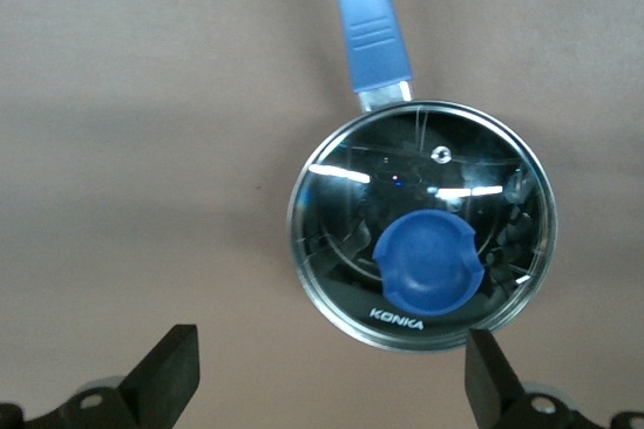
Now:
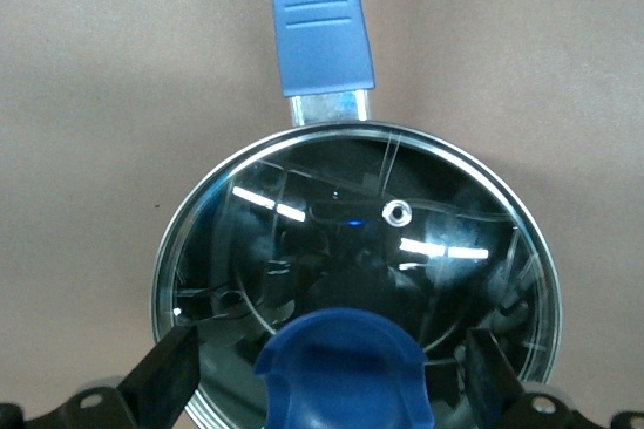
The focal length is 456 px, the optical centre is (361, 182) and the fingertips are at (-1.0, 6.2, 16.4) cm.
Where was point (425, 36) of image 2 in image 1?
[435, 35]
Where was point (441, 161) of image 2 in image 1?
[461, 119]
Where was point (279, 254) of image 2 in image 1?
[355, 208]
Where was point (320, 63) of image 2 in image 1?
[376, 69]
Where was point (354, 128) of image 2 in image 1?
[404, 106]
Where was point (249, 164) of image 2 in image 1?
[338, 142]
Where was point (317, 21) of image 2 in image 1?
[373, 43]
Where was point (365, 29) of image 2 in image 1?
[403, 43]
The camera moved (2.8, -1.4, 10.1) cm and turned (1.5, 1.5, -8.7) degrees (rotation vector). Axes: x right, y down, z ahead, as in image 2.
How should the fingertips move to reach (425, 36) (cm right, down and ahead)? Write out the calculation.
In image 1: (435, 35)
Lens distortion: small
Corrected for the turn = (435, 35) rotated by (-1.5, -1.5, 8.7) degrees = (443, 60)
Shift in y = 60 - 36 = 24 px
Pixels from centre = 60 - 182 = -122 px
Depth = (focal length * move down - pixels from centre * move ahead) / shift = (456 * (-1.4) - (-122) * 10.1) / 24 = (-638.4 - (-1232.2)) / 24 = 593.8 / 24 = 24.7 cm
Right of the camera = (x - centre x) * depth / focal length = (425 - 361) * 24.7 / 456 = 3.5 cm
Down from the camera = (y - centre y) * depth / focal length = (36 - 182) * 24.7 / 456 = -7.9 cm
Offset = (right, down, depth) - fingertips = (3.5, -7.9, 24.7) - (-1.0, 6.2, 16.4) = (4.5, -14.1, 8.3) cm
Between the fingers? no
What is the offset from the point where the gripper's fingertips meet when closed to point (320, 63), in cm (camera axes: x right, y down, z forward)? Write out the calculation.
In image 1: (376, 69)
Lens distortion: small
Corrected for the turn = (376, 69) rotated by (-1.5, -1.5, 8.7) degrees = (380, 84)
Shift in x = 380 - 320 = 60 px
Pixels from centre = 380 - 361 = 19 px
Depth = (focal length * move right - pixels from centre * move ahead) / shift = (456 * 2.8 - 19 * 10.1) / 60 = (1276.8 - 191.9) / 60 = 1084.9 / 60 = 18.1 cm
Right of the camera = (x - centre x) * depth / focal length = (320 - 361) * 18.1 / 456 = -1.6 cm
Down from the camera = (y - centre y) * depth / focal length = (63 - 182) * 18.1 / 456 = -4.7 cm
Offset = (right, down, depth) - fingertips = (-1.6, -4.7, 18.1) - (-1.0, 6.2, 16.4) = (-0.6, -10.9, 1.7) cm
Between the fingers? no
